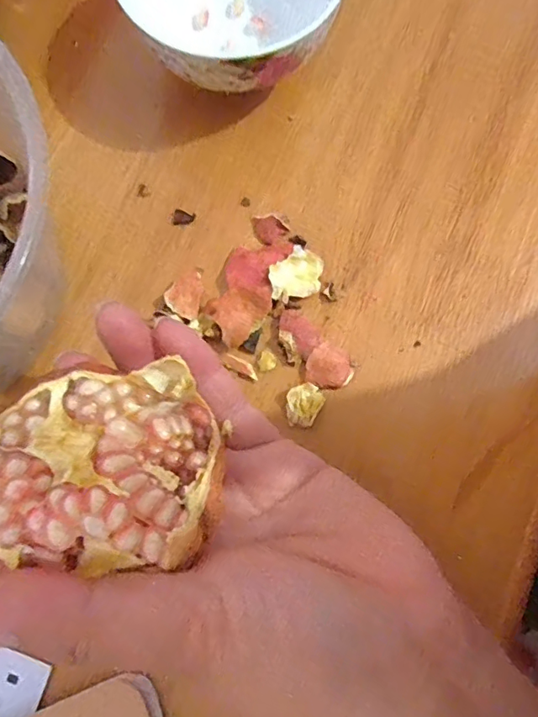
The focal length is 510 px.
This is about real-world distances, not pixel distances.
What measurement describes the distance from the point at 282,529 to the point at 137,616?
0.188 ft

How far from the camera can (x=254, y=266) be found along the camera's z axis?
0.222m

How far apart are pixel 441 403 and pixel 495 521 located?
0.170ft

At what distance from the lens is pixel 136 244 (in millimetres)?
233

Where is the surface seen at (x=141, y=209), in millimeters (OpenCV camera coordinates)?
(-59, -69, 237)

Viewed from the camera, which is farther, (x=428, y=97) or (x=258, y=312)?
(x=428, y=97)

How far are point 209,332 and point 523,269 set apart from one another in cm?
14.4

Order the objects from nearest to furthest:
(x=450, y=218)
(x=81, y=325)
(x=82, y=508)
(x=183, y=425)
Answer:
(x=82, y=508)
(x=183, y=425)
(x=81, y=325)
(x=450, y=218)

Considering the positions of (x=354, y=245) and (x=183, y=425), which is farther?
(x=354, y=245)

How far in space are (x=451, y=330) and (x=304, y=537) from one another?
11.9cm

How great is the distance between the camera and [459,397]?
0.219 meters

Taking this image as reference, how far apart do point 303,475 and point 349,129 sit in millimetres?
172

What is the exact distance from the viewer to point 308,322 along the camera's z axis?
0.728 feet

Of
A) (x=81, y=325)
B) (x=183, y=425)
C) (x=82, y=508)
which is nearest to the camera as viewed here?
(x=82, y=508)

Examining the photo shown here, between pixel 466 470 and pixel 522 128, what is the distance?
0.164 meters

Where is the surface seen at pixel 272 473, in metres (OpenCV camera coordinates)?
(0.001, 0.039, 0.170)

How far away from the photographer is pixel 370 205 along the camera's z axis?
24.0 centimetres

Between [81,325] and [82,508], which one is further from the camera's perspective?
[81,325]

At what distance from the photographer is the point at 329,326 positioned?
0.223m

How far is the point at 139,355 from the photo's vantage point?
0.162 m

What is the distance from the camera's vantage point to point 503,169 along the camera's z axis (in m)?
0.241

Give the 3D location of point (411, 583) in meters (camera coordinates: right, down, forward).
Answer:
(0.039, 0.062, 0.138)

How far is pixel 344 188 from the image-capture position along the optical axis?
0.789 feet
